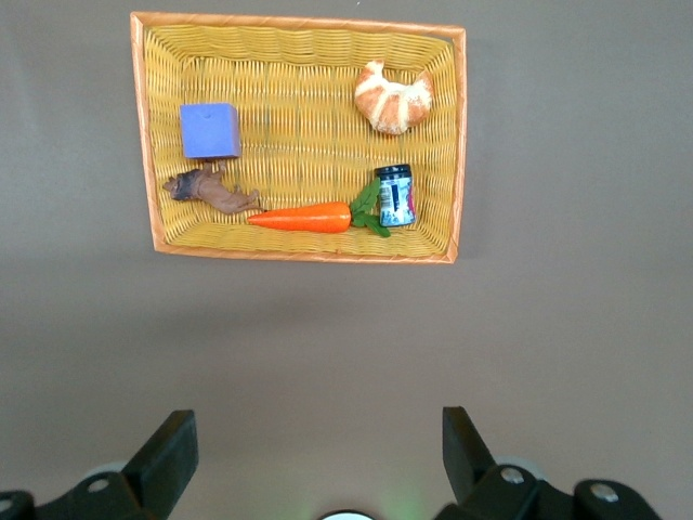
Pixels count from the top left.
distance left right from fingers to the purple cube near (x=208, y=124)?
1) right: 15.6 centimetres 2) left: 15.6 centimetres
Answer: 2
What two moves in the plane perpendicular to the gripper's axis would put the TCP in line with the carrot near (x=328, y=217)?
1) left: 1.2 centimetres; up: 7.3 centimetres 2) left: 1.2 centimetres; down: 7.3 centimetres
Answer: 1
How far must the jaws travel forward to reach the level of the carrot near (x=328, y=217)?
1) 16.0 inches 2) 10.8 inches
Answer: 1
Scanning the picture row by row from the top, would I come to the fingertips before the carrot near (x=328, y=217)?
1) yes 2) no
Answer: 2
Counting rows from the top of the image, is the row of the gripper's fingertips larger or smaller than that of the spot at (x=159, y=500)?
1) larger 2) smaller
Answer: 2
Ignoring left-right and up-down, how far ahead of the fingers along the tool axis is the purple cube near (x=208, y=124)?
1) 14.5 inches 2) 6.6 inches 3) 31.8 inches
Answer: 1
